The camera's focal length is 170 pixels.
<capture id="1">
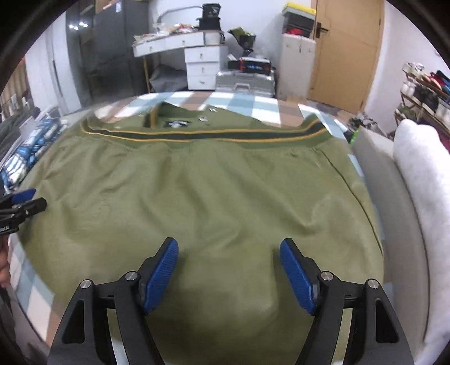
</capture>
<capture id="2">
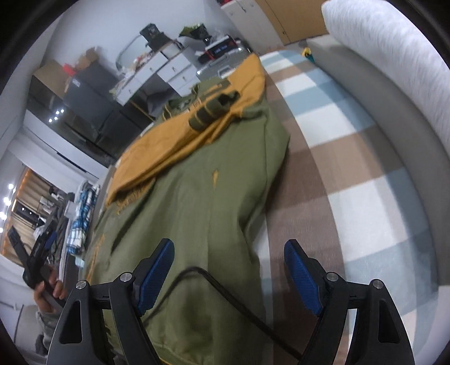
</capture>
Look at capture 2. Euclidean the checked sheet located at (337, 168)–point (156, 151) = 289 mm.
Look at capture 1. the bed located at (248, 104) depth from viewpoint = 385 mm.
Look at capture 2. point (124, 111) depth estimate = 1600 mm.
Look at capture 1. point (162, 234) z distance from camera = 131 mm.
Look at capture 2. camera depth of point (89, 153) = 2054 mm.
